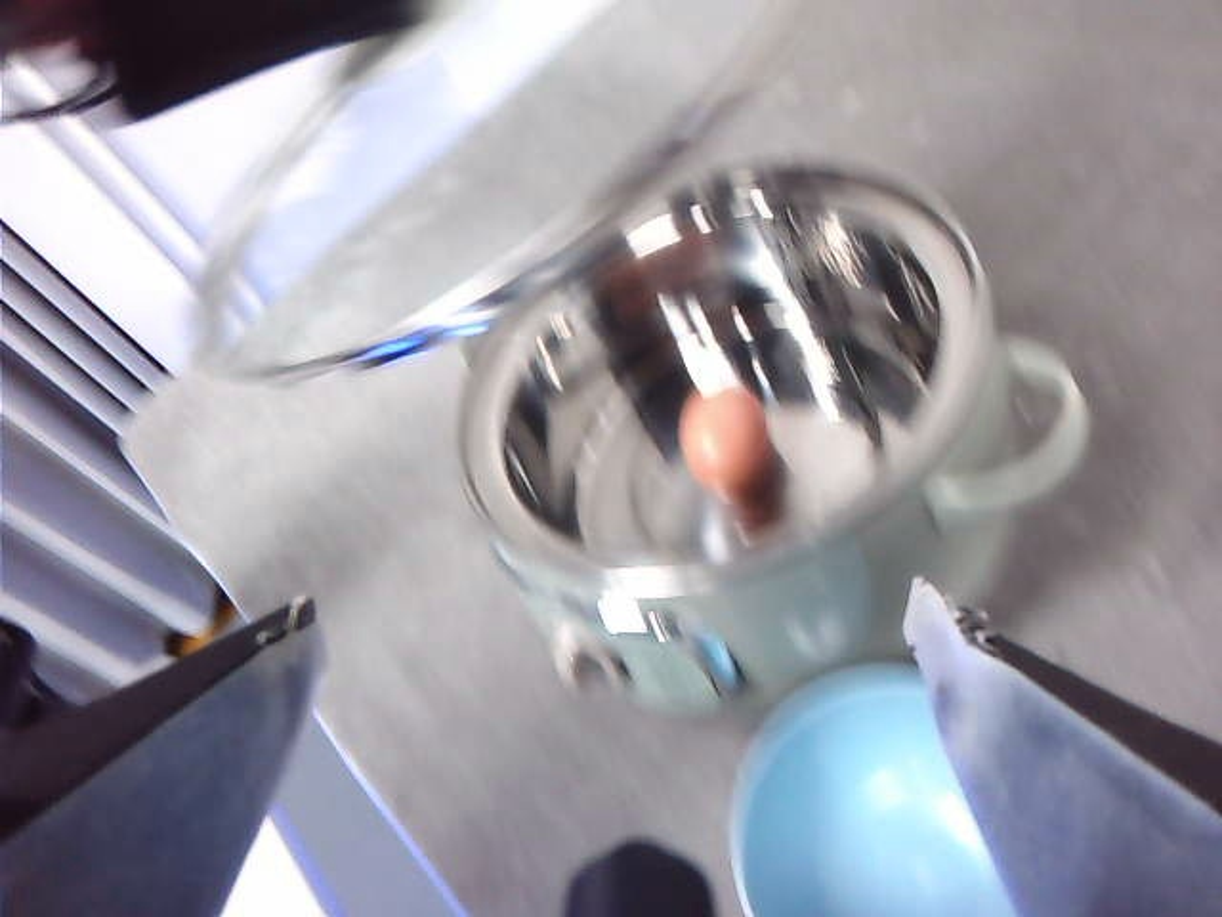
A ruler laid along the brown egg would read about 5.8 centimeters.
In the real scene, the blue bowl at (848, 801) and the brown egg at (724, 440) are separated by 16.1 centimeters, point to point.
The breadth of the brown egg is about 3.9 centimeters.
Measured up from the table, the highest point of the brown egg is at 9.6 centimeters.
